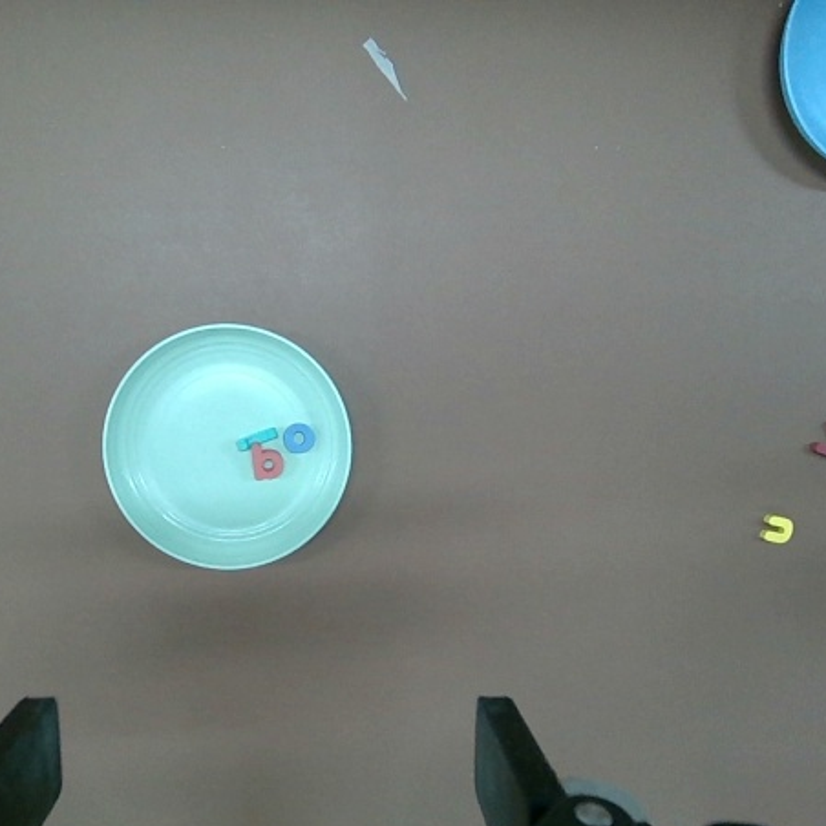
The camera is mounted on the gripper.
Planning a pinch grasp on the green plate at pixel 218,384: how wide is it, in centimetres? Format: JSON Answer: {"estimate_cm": 19.6}
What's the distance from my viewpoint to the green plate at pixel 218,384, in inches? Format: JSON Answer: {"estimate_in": 22.7}
